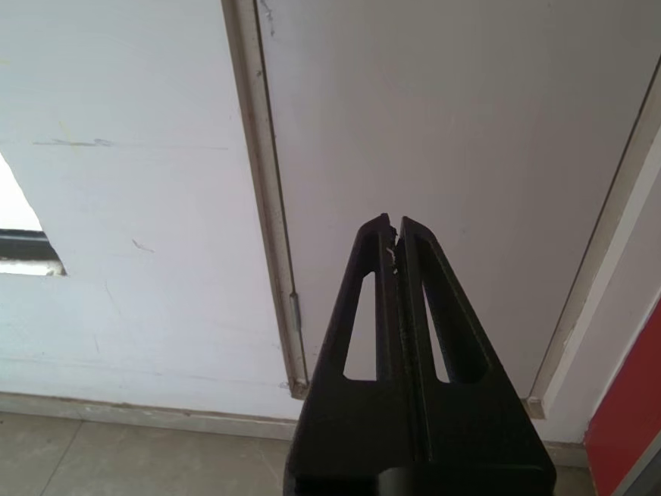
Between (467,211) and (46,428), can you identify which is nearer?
(467,211)

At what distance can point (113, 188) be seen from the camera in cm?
80.1

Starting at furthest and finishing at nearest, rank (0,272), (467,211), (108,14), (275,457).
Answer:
1. (275,457)
2. (0,272)
3. (467,211)
4. (108,14)

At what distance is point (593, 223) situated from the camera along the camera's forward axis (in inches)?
29.71

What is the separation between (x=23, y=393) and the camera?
1296mm

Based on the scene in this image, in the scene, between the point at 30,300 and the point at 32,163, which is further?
the point at 30,300

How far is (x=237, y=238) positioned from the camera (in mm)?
839

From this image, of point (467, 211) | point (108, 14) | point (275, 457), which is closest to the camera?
point (108, 14)

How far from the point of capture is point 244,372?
109.5 centimetres

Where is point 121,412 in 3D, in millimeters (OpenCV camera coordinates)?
(-523, 411, 1256)

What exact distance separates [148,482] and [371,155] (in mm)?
963

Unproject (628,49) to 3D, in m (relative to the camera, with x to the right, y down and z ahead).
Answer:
(0.364, -0.242, 0.591)

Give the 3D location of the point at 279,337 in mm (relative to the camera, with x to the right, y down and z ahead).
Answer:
(-102, 178, 1000)

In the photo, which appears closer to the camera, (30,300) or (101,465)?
(30,300)

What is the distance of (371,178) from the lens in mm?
762

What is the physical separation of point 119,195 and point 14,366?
0.690m

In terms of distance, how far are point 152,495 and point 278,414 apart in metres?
0.333

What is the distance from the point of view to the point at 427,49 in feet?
2.059

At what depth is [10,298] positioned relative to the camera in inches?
40.61

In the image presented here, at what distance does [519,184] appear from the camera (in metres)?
0.730

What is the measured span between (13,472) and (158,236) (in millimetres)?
821

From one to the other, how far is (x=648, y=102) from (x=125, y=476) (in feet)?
4.258

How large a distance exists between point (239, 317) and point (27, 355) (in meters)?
0.571
